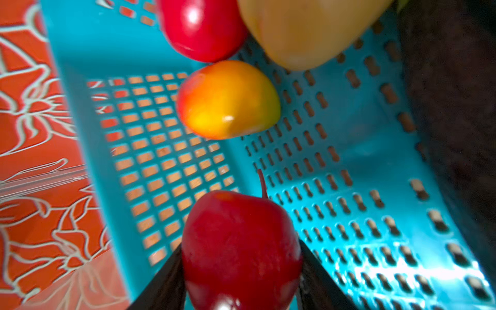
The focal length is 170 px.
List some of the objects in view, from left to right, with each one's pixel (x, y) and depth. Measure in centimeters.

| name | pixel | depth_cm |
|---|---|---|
| red fruit | [206, 31] | 9.7 |
| orange yellow mango | [226, 99] | 10.6 |
| red fruit | [240, 252] | 6.8 |
| yellow fruit | [297, 35] | 6.7 |
| blue plastic basket | [343, 157] | 10.5 |

